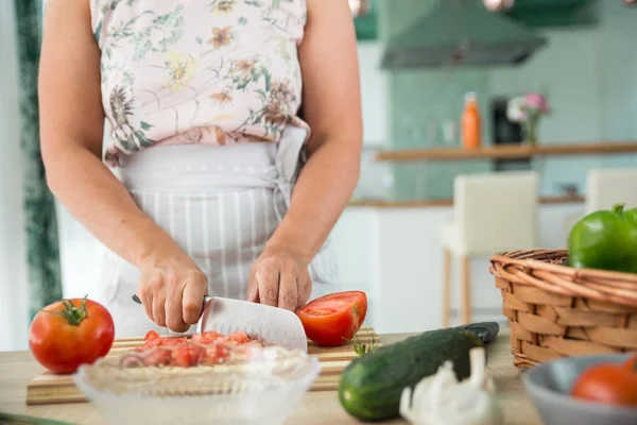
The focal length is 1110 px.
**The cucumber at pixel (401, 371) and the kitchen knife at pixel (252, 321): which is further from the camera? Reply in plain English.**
Seen from the camera, of the cucumber at pixel (401, 371) and the kitchen knife at pixel (252, 321) the further one is the kitchen knife.

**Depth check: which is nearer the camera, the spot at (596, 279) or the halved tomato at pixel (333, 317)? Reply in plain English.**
The nearer to the camera, of the spot at (596, 279) and the halved tomato at pixel (333, 317), is the spot at (596, 279).

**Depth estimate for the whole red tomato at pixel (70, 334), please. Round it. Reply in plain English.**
The whole red tomato at pixel (70, 334) sits 1.4 m from the camera.

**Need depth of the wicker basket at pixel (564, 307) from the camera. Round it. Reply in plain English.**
Seen from the camera, the wicker basket at pixel (564, 307) lies at a depth of 1.3 m.

